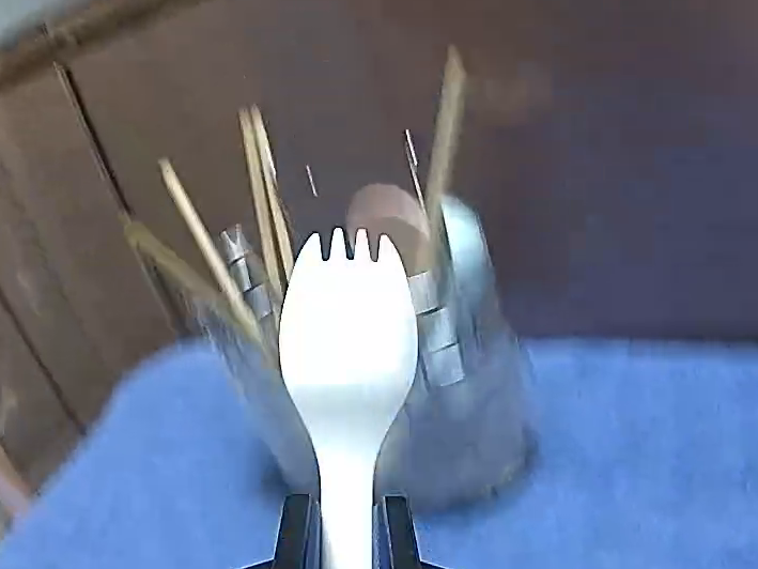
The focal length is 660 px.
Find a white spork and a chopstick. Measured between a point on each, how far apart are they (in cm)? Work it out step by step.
White spork: at (350, 333), depth ≈ 12.1 cm
Chopstick: at (249, 129), depth ≈ 31.1 cm
Difference in the image plane ≈ 11.4 cm
Depth difference = 31.1 - 12.1 = 19.0 cm
Distance = √(difference in the image plane² + depth difference²) = √(11.4² + 19.0²) = 22.2 cm
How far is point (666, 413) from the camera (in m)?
0.318
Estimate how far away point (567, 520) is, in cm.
28.8
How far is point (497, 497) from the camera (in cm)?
31.3
